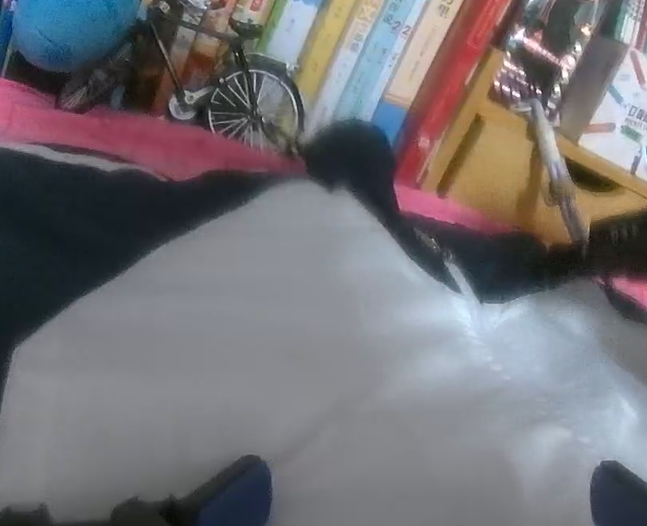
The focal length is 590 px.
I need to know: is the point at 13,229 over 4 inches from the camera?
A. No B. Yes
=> B
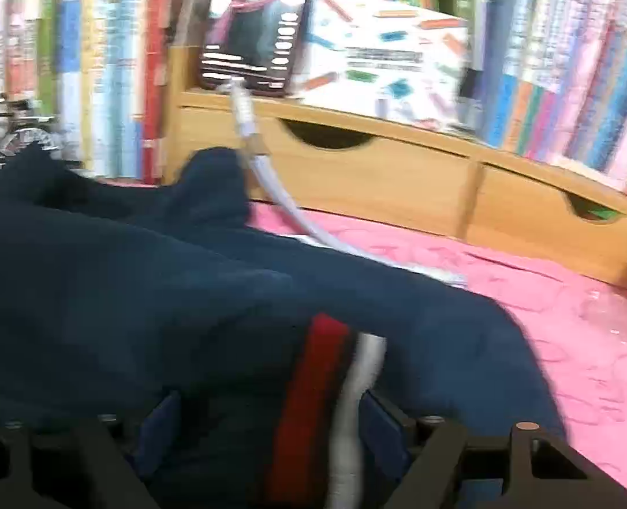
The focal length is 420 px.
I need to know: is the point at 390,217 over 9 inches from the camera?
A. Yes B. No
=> A
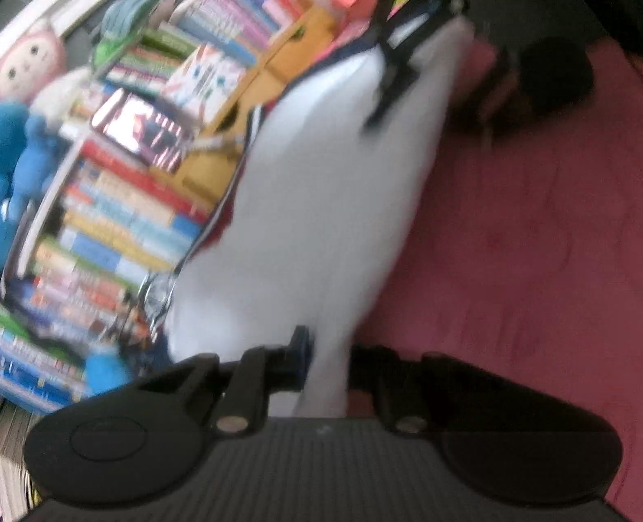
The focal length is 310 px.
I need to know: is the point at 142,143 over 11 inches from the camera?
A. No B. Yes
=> B
